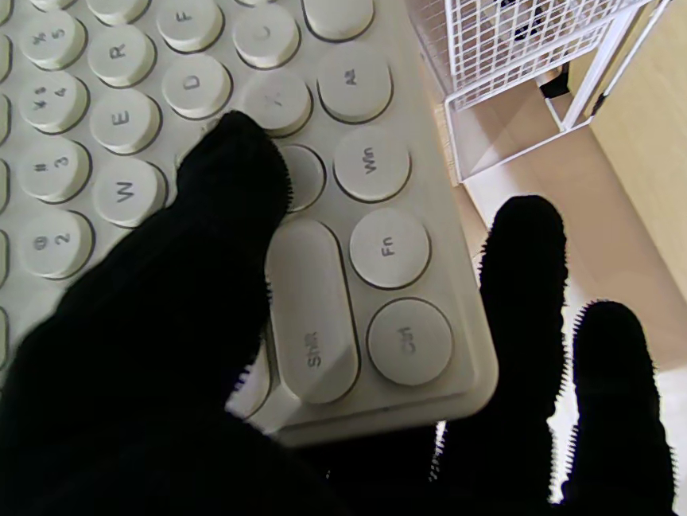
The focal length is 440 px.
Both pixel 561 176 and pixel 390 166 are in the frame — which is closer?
pixel 390 166

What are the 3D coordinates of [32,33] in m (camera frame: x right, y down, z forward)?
(-0.096, -0.069, 0.129)

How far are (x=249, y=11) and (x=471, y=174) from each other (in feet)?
1.530

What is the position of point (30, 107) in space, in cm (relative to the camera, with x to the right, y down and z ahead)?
(-9.3, -4.5, 12.5)

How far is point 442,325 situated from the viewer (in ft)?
0.309

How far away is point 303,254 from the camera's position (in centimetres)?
10.1

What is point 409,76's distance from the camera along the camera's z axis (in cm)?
11.0

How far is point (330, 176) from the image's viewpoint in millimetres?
108

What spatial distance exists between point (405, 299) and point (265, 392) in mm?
37

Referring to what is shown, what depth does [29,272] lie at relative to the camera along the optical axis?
0.116 metres

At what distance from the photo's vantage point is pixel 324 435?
9.4cm

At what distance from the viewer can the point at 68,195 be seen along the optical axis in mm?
120

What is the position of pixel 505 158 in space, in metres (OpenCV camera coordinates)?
(0.197, -0.122, 0.535)

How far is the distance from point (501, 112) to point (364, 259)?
1.675ft

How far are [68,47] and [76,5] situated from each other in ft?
0.050

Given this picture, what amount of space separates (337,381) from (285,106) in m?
0.070

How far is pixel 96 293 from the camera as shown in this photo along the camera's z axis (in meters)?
0.061

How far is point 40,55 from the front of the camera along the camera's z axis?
0.419 ft

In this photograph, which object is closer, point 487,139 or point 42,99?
point 42,99

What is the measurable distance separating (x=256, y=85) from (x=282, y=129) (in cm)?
1.6

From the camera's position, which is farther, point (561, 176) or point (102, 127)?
point (561, 176)
